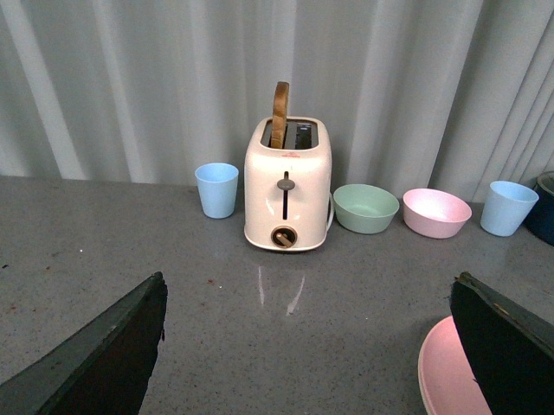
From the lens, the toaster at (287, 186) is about eighteen inches away.
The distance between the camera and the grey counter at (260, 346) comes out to sixteen inches.
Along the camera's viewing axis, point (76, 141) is twenty-eight inches out.
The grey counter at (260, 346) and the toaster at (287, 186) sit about eight inches from each other.
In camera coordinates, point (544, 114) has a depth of twenty-four inches.
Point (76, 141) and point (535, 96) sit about thirty-four inches from each other.
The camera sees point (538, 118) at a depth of twenty-four inches.
